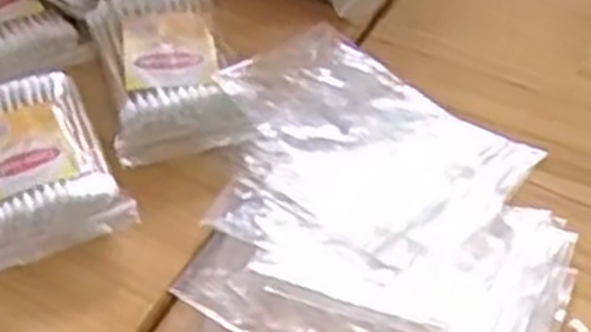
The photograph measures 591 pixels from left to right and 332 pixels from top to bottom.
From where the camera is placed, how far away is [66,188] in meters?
0.410

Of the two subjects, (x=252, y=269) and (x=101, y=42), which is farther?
(x=101, y=42)

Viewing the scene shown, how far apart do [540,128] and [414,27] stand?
0.080 metres

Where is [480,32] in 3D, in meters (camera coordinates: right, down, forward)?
(0.084, -0.060, 0.475)

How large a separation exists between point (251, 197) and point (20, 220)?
0.091m

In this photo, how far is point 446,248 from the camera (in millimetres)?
391

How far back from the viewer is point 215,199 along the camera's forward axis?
1.367 ft

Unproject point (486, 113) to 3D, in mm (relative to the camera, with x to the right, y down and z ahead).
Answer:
(81, -22, 442)

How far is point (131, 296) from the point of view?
39.3 centimetres

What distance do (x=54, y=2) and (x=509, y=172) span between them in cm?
22.0

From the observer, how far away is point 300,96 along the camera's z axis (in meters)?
0.442

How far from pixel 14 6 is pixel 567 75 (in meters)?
0.250

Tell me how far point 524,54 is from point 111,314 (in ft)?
0.702

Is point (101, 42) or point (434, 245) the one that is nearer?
point (434, 245)

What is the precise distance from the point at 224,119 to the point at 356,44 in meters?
0.075

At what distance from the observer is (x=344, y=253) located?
0.394 m

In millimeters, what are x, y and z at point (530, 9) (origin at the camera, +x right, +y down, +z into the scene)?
(107, -71, 481)

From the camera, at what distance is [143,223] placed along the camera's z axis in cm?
40.6

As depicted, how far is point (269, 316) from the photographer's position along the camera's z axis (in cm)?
38.8

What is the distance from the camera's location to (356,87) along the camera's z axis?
0.449 meters
